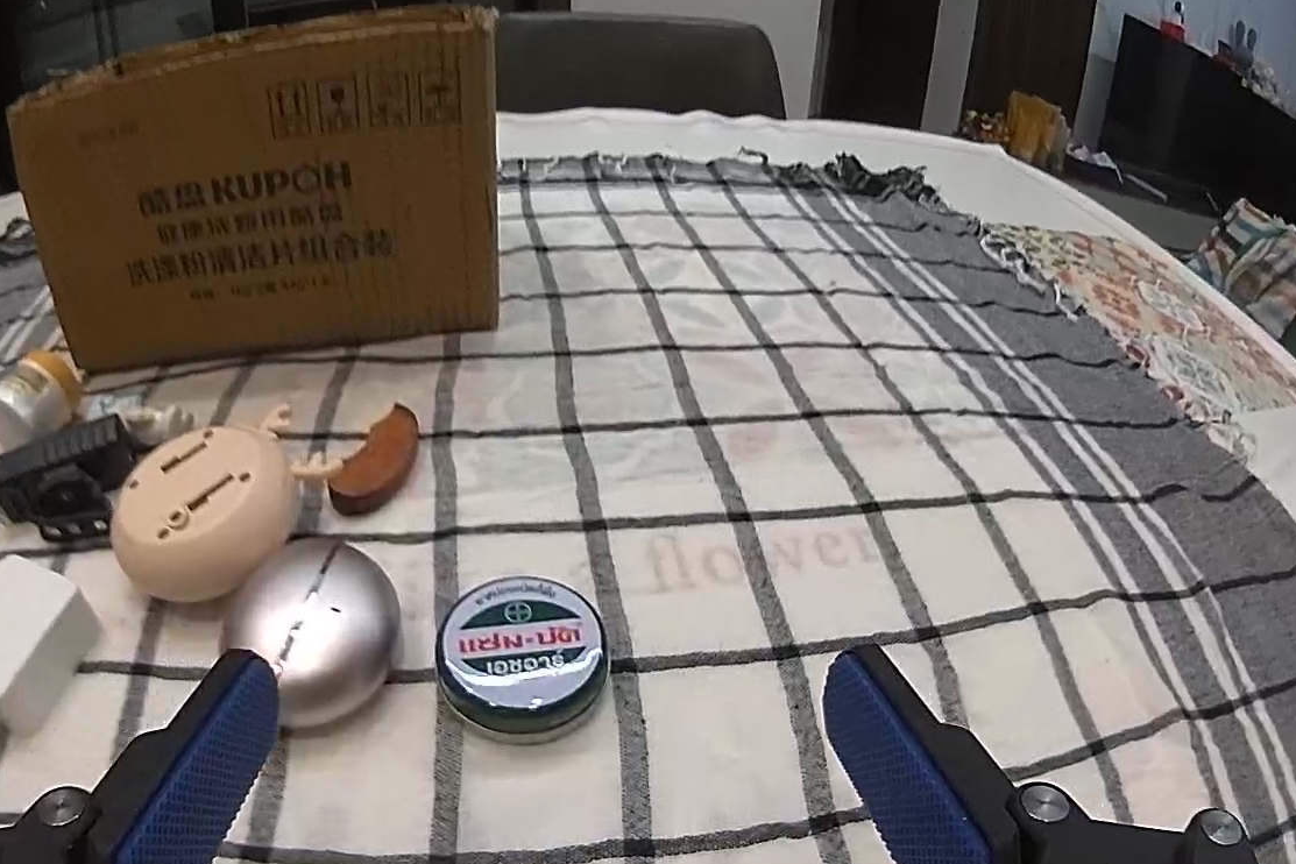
Q: To lose sight of the white charger as quickly as possible by panning, which way should the camera go, left or right?
A: right
Q: For a person standing where the camera is and facing the same way, which hand, right or left, is farther from the cardboard box located at (295, 185)?
A: right
